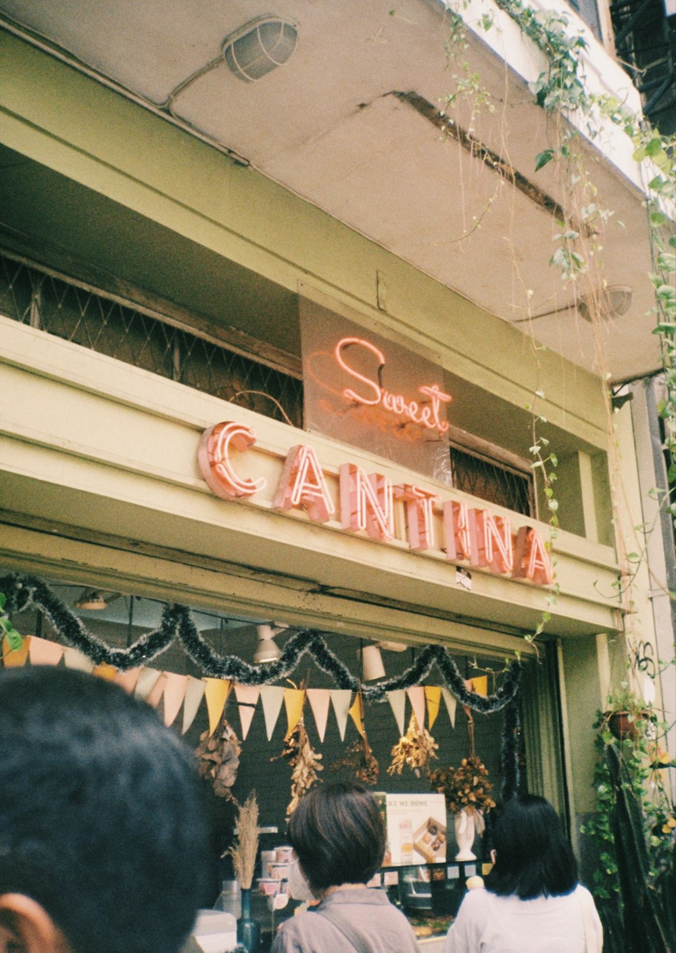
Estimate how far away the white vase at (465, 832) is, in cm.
611.3
